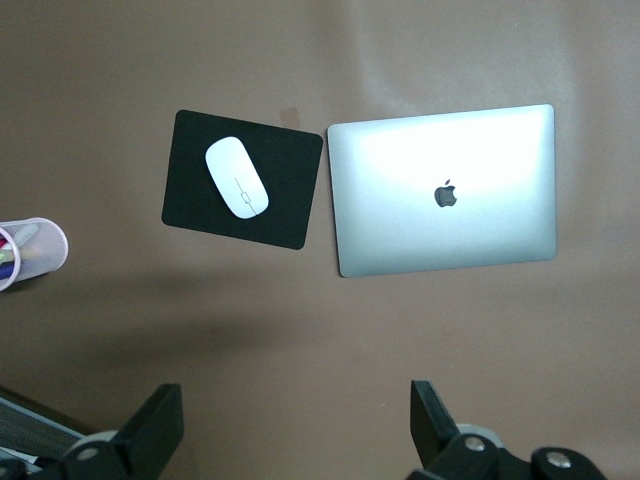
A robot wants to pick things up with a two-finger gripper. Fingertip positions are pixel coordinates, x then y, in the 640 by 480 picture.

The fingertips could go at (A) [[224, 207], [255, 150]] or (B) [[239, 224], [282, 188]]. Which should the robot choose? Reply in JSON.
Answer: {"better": "A", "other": "off_balance"}

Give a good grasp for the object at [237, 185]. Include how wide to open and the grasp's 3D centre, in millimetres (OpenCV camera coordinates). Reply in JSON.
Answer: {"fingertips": [[214, 190], [263, 166]], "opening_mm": 76, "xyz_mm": [-117, -91, 535]}

